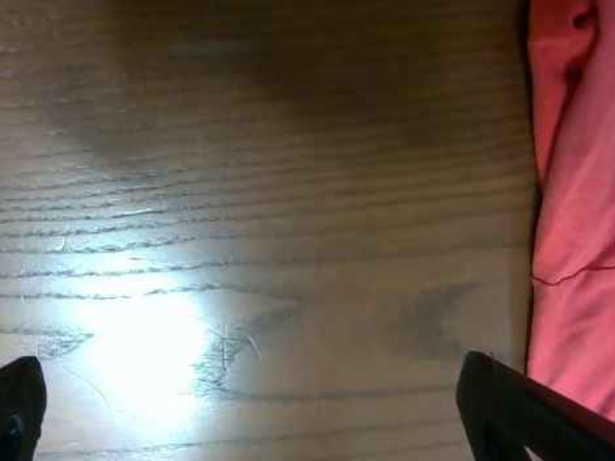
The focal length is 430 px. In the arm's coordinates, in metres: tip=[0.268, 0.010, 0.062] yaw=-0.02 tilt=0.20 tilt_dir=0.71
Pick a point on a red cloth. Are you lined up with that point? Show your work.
Red cloth: pixel (598, 46)
Spot straight below the gripper: (218, 268)
Offset right in the picture ≈ 0.120 m
Offset up in the picture ≈ 0.079 m
Picture right, in the arm's axes = (cos(yaw), sin(yaw)) = (cos(-0.02), sin(-0.02)) = (1.000, -0.020)
Picture up, in the arm's axes = (-sin(yaw), cos(yaw)) = (0.020, 1.000)
Move = offset right · picture right + offset up · picture up = 0.120 · (1.000, -0.020) + 0.079 · (0.020, 1.000) = (0.122, 0.077) m
New position = tip + move = (0.268, 0.010) + (0.122, 0.077) = (0.390, 0.087) m
Distance to move = √(0.122² + 0.077²) = 0.144 m
Lined up (within 0.02 m)? 0.144 ≥ 0.02, so no
